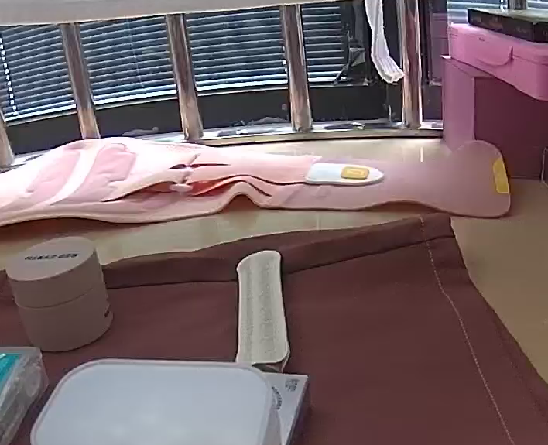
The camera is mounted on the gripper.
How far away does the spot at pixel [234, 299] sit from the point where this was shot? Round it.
35 centimeters
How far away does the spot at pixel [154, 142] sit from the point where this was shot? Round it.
67 centimeters
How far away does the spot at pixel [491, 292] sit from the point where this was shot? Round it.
34 centimeters
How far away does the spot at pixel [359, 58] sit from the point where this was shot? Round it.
74 centimeters
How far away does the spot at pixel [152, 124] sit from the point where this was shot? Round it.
79 centimeters
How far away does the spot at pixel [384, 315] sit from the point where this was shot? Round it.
32 centimeters
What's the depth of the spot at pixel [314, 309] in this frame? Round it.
33 centimeters
